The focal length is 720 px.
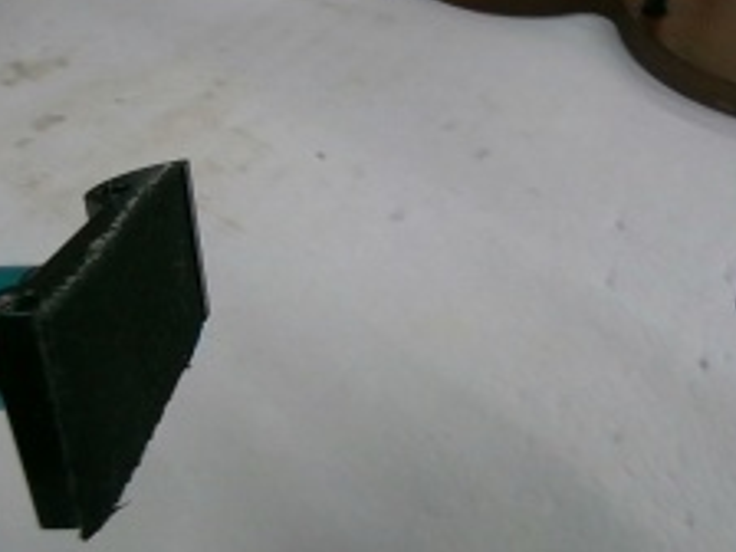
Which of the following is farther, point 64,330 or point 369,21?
point 369,21

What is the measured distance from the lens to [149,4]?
25.4 cm

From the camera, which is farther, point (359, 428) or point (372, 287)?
point (372, 287)

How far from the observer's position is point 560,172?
0.188 metres

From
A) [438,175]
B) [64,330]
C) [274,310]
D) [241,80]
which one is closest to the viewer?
[64,330]

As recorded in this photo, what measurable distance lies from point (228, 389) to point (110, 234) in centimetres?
7.6

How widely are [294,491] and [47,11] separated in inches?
8.03

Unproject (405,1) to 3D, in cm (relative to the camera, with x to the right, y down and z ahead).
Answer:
(1.3, -9.7, 24.6)

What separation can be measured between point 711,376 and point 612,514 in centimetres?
3.9

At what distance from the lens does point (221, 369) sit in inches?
6.16

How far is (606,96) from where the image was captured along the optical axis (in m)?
0.207

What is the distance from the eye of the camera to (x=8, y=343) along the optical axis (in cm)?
6.9

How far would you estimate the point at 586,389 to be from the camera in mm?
147

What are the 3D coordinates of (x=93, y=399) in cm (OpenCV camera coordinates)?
(-2.8, 1.3, 7.7)

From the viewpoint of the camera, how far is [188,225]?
10.3 cm

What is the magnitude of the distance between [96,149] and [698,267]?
163 millimetres

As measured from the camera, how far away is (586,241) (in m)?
0.172

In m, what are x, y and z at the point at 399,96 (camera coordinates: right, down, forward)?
(0.010, -0.054, 0.212)

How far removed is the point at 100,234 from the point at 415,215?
10.8 centimetres

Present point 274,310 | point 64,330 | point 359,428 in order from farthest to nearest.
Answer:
1. point 274,310
2. point 359,428
3. point 64,330

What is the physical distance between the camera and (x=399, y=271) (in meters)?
0.171

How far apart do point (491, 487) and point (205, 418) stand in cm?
5.9
